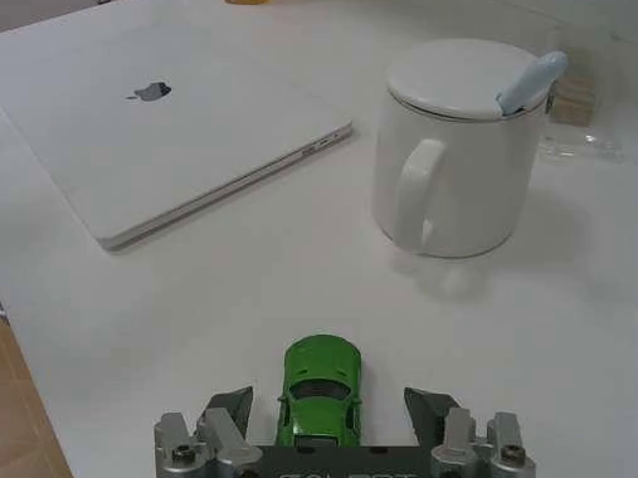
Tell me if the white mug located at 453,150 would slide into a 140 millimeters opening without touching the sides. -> Yes.
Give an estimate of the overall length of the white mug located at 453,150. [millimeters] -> Probably 123 millimeters.
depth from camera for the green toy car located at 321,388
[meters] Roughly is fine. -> It's about 0.23 meters away.
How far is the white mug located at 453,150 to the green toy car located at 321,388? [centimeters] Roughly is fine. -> About 13 centimeters.
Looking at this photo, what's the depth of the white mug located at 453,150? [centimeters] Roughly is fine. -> It's roughly 24 centimeters from the lens.
